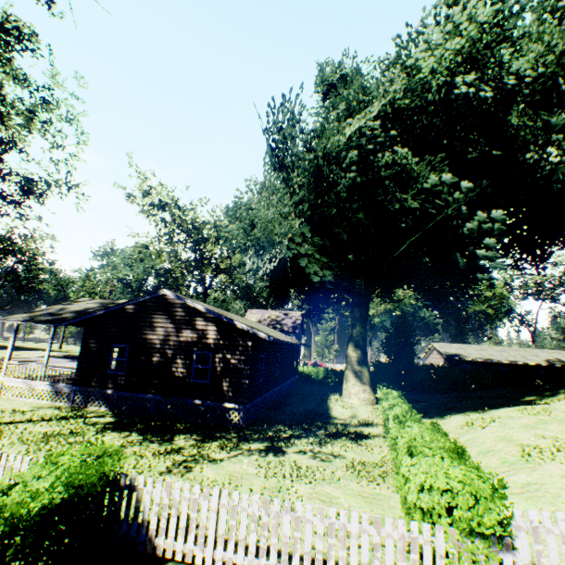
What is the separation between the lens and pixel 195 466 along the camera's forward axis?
9.72 m

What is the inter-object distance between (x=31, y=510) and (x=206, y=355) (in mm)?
22505

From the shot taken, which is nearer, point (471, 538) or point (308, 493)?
point (471, 538)

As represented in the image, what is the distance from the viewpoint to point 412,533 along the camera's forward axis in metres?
4.82

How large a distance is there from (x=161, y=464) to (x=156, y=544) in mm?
4701

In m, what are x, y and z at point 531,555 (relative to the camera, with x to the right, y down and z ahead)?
(5.08, 5.57, 5.96)

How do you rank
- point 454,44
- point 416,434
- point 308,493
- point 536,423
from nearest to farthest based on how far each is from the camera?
point 416,434 < point 308,493 < point 536,423 < point 454,44

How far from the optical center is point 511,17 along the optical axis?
11.4 meters

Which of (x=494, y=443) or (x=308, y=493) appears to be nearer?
(x=308, y=493)

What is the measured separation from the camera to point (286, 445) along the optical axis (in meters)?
12.6

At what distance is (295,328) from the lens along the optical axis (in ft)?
180

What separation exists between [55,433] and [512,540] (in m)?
14.8

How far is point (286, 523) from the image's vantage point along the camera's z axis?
5.18 metres

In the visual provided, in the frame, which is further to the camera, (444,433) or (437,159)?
(437,159)

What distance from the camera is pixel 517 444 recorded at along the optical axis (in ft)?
35.0

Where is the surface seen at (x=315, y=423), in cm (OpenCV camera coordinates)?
(186, 797, 1661)

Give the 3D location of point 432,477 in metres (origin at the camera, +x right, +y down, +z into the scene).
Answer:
(2.63, 3.43, 5.16)

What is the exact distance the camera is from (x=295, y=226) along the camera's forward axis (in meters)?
21.5

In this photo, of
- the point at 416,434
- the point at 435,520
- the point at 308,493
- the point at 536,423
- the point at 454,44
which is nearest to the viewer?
the point at 435,520

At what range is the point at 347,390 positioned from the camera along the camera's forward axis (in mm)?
22331

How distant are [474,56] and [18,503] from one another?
2013cm

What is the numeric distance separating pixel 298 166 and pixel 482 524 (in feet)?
45.4

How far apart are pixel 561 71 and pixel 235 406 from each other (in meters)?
25.5
